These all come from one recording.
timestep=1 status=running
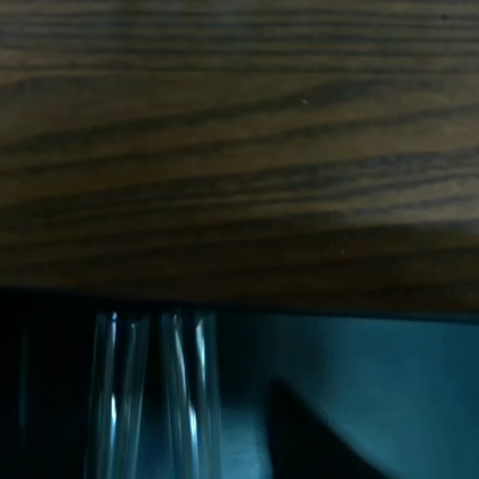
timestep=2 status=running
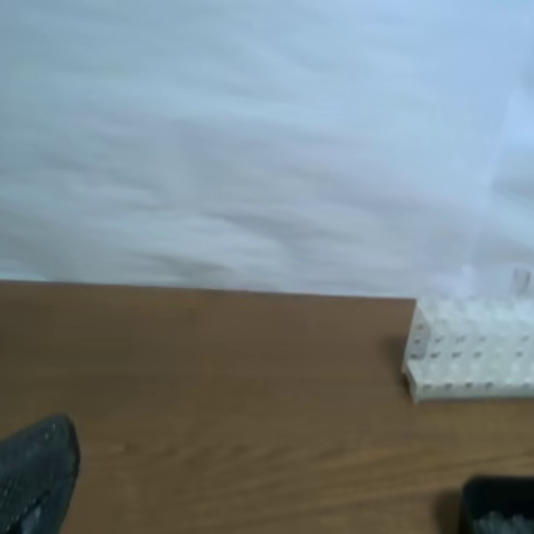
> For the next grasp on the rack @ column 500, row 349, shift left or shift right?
Right.
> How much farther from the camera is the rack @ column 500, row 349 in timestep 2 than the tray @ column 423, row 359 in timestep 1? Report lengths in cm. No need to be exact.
33 centimeters.
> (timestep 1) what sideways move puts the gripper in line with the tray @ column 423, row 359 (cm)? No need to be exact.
Right by 8 centimeters.
